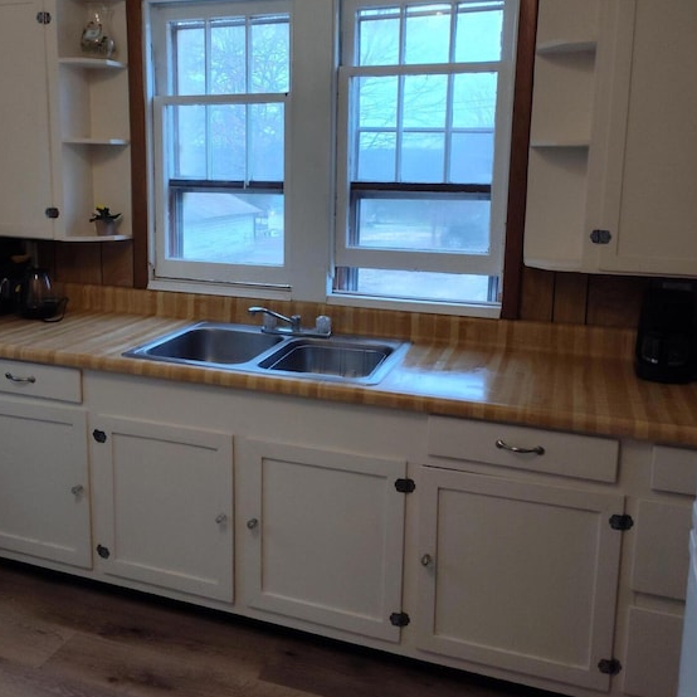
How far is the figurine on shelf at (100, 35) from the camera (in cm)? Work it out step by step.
Opposite edges: (97, 9), (105, 59)
True size ≈ 19.5 cm
Apparent size = √((105 − 97)² + (59 − 9)²) = 51 px
Focal length ≈ 700 px
Distance = focal length × true size / apparent size = 700 × 19.5 / 51 = 267.6 cm
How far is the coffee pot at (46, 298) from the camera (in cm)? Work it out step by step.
Opposite edges: (40, 269), (40, 321)
True size ≈ 20.3 cm
Apparent size = 321 − 269 = 52 px
Distance = focal length × true size / apparent size = 700 × 20.3 / 52 = 273.3 cm
